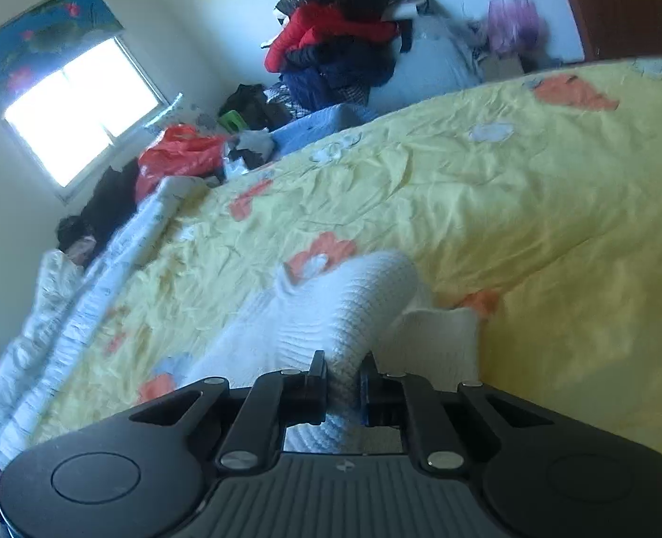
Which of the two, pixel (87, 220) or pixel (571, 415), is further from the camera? pixel (87, 220)
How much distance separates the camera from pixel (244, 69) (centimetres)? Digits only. 240.8
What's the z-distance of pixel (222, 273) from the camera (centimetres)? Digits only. 48.7
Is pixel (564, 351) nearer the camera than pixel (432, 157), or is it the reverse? pixel (564, 351)
